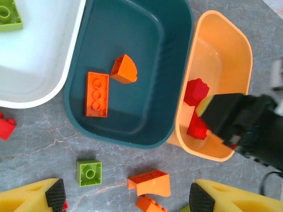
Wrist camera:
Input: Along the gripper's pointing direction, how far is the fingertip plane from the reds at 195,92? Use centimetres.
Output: 25.9
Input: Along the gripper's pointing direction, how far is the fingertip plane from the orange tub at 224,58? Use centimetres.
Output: 35.9
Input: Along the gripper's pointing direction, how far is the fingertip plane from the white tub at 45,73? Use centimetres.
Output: 18.7
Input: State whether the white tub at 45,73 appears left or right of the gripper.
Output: left
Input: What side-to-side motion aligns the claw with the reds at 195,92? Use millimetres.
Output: right: 121
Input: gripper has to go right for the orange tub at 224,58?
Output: yes
